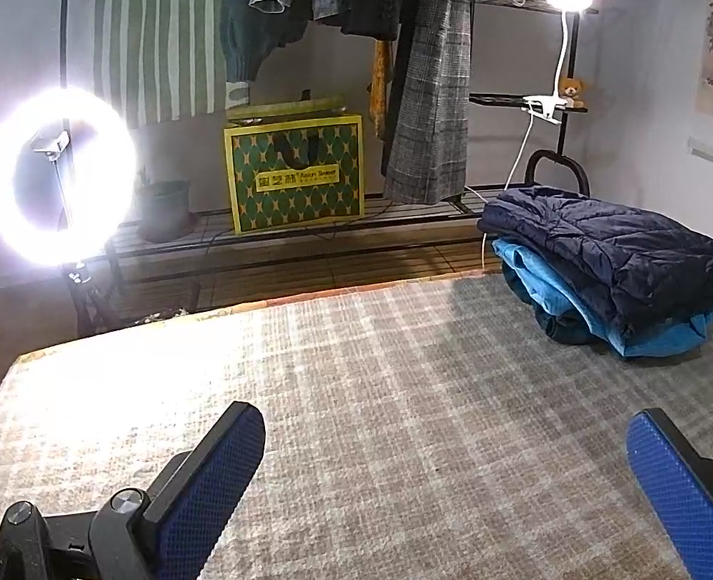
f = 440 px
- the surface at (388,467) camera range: 14.6 inches
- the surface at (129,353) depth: 21.4 inches
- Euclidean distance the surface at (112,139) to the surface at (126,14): 19.1 inches
